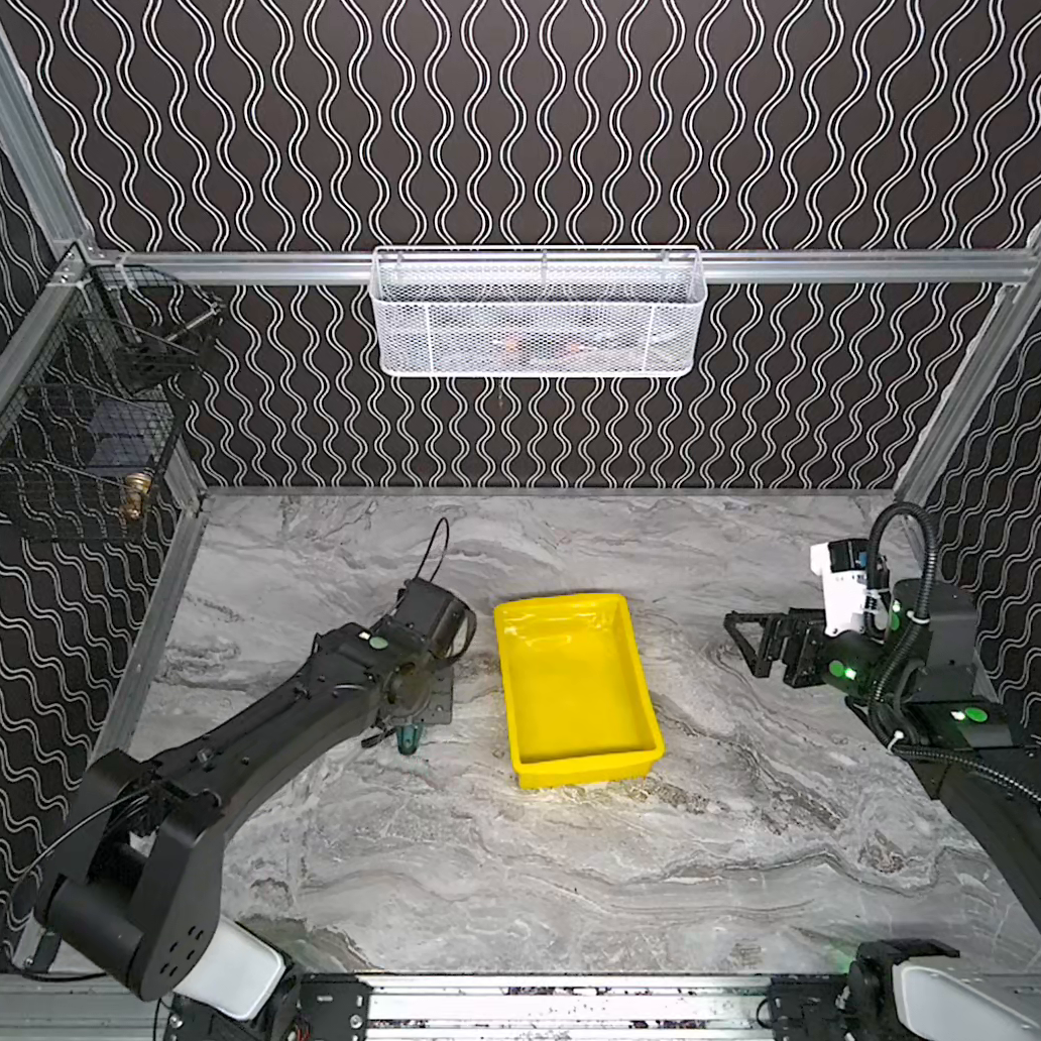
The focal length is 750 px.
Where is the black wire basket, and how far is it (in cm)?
(90, 424), 93.0 cm
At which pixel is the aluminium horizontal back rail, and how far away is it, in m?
(101, 267), 0.926 m
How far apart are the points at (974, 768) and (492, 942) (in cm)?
51.3
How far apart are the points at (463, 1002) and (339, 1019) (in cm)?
12.6
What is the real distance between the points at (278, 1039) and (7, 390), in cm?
68.7
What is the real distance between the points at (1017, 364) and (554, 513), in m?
0.670
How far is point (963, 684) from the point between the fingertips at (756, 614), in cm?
22.8
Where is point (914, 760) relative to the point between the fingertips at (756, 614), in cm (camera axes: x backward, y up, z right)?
22.6, -10.1, 5.0
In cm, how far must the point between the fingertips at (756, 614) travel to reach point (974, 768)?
29.4
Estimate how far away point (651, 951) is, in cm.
80.6
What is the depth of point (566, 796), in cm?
91.2
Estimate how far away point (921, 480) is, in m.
1.219
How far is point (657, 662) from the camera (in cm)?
103.1
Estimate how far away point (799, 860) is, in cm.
86.7
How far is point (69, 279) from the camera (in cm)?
90.9
